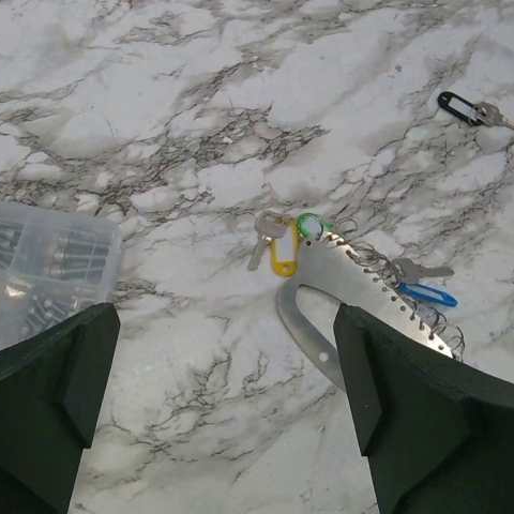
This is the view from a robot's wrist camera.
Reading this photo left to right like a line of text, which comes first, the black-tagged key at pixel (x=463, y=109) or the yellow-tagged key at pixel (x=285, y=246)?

the yellow-tagged key

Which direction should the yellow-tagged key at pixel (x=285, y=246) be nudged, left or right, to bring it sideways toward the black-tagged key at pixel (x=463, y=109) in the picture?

right

